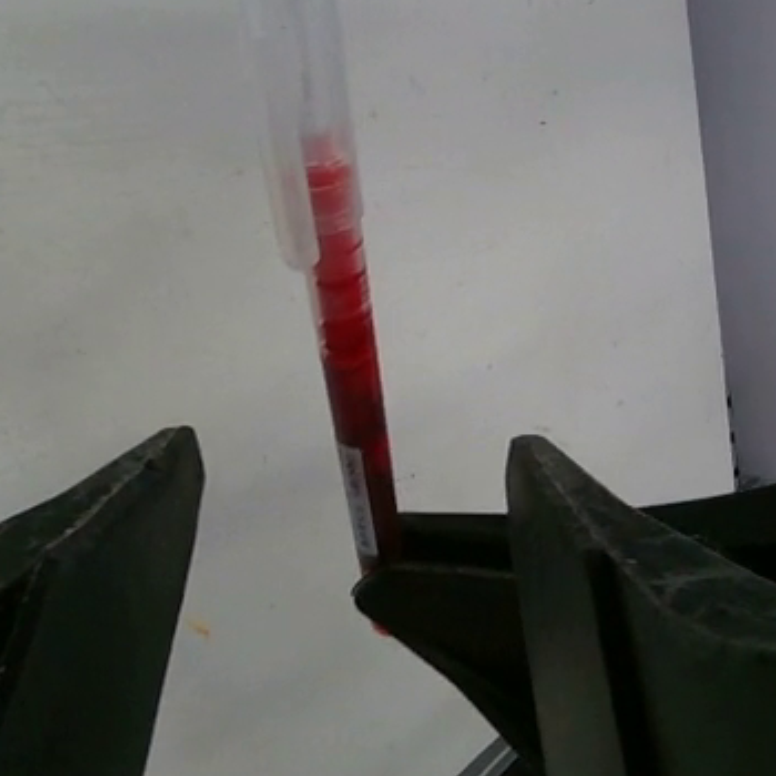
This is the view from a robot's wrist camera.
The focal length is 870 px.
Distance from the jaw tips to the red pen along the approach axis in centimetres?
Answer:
about 1.6 cm
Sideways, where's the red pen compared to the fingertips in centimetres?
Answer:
left by 0.3 cm
